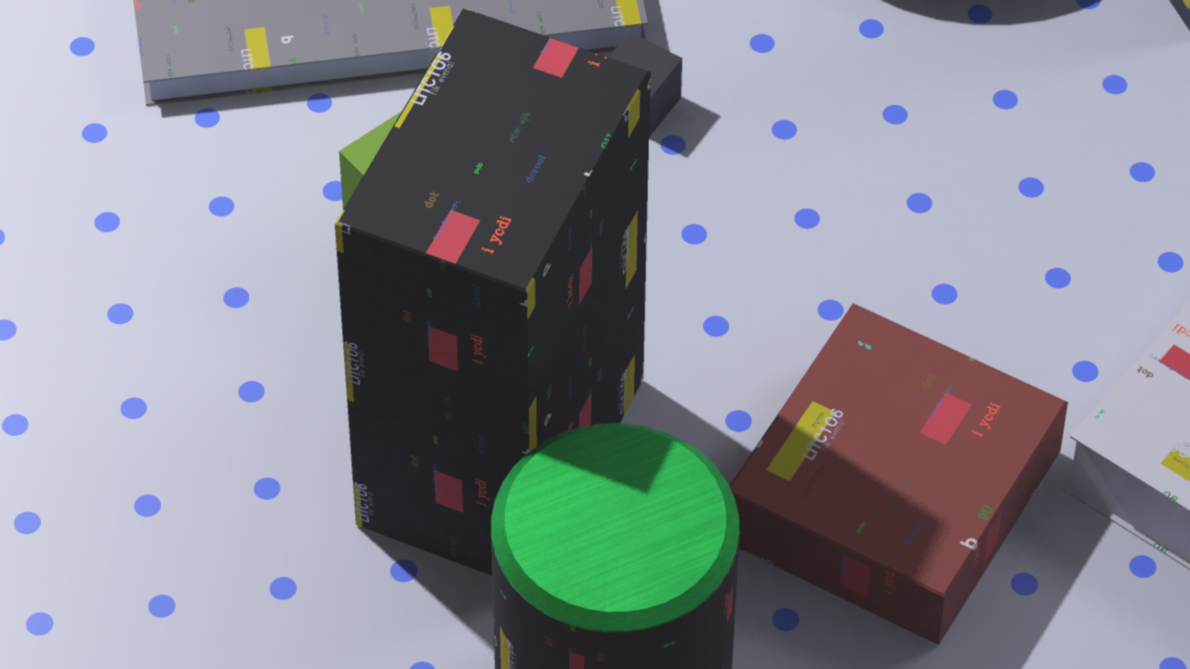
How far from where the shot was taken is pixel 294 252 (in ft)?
5.013

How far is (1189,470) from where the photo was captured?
143.9 cm

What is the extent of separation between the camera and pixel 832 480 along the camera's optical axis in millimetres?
1438

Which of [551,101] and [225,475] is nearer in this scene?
[551,101]

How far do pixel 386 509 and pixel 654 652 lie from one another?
0.492 feet

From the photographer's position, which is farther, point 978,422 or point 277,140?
point 277,140

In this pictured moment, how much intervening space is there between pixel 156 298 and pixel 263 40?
0.353ft

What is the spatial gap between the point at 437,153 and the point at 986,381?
0.724 ft

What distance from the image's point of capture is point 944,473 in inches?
56.69

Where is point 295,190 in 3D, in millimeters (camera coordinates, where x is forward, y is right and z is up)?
(1543, -103, 49)

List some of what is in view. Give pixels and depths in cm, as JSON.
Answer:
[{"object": "box", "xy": [491, 277], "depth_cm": 131.9}]

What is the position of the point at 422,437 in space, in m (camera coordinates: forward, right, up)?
(1.403, -0.054, -0.032)

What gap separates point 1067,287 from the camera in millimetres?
1521

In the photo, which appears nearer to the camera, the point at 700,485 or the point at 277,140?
the point at 700,485

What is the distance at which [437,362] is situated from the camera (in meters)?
1.366

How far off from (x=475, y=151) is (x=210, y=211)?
0.215 metres

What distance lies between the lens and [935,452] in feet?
4.740

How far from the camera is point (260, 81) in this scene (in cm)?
156.6
